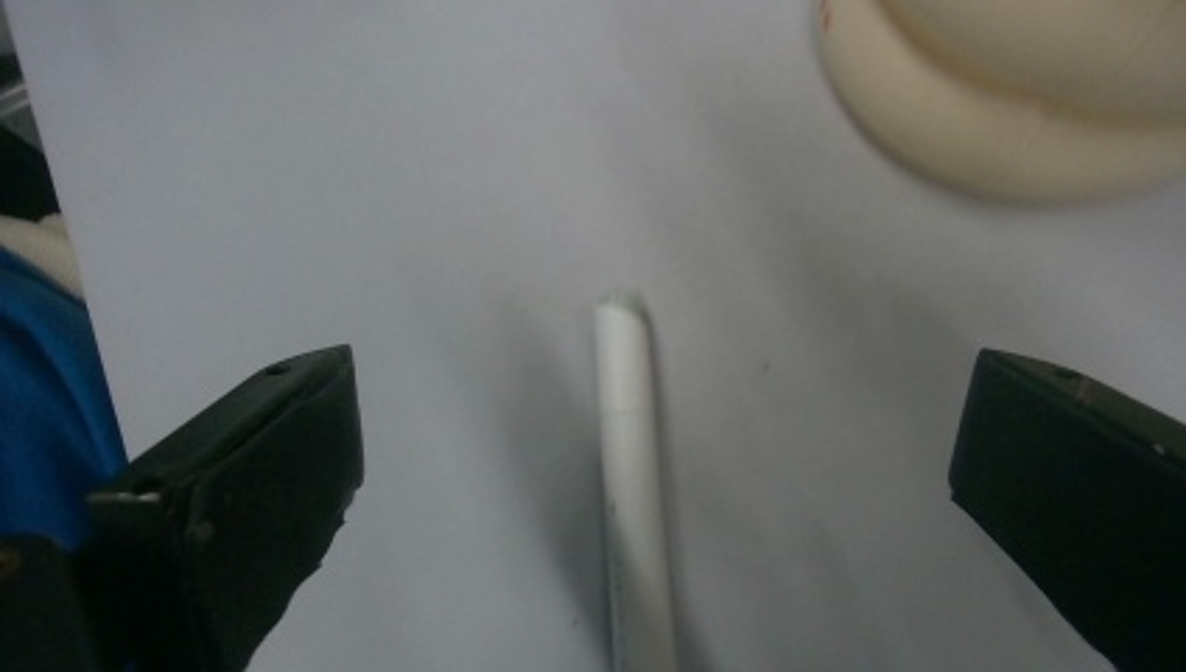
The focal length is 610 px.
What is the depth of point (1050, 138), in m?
0.12
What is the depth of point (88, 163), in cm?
18.2
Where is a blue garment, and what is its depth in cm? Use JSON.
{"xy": [48, 407], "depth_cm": 17.9}
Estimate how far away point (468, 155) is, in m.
0.17
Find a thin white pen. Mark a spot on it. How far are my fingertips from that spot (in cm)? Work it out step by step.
Where the fingertips would meet: at (640, 371), depth ≈ 11.2 cm
Thin white pen: at (633, 463), depth ≈ 13.4 cm
Forward = object depth − fingertip depth = 13.4 − 11.2 = 2.2 cm
Right of the fingertips ≈ 0.0 cm
Down from the fingertips ≈ 2.1 cm
Distance = √(forward² + right² + down²) = √(2.2² + 0.0² + 2.1²) = 3.0 cm
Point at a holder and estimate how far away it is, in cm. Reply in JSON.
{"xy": [1022, 99], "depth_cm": 11.6}
